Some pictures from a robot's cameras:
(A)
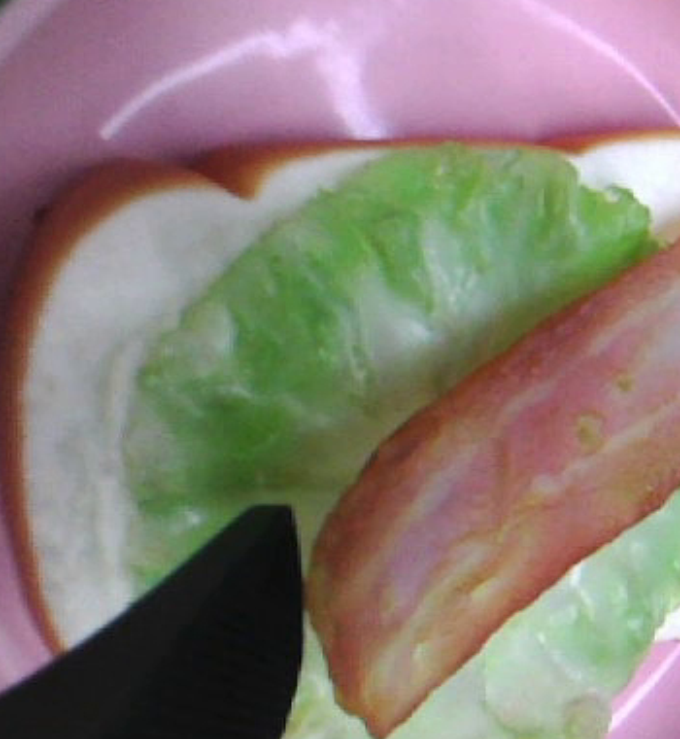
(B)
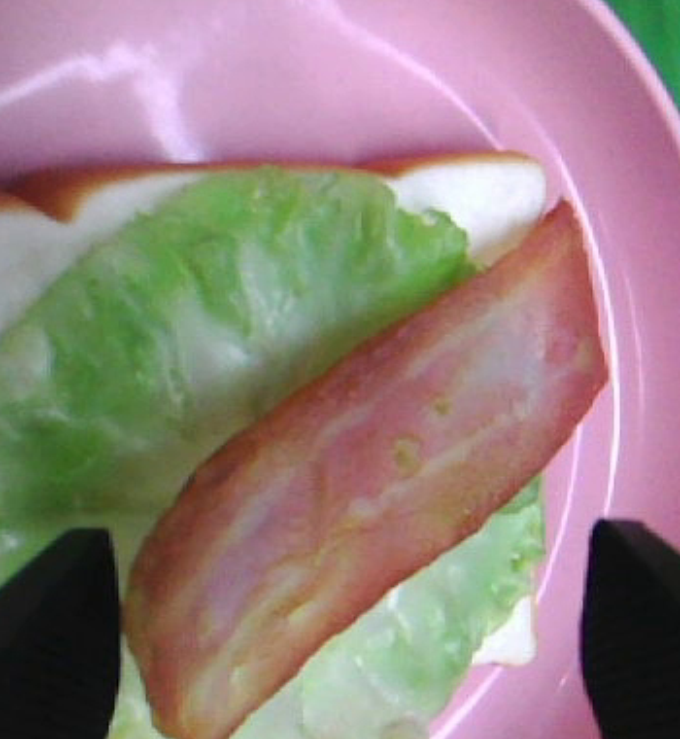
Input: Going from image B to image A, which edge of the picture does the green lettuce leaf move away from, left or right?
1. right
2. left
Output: 2
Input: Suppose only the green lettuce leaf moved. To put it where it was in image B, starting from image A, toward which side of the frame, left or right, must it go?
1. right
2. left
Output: 2
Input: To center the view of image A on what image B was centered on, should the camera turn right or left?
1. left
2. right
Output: 2
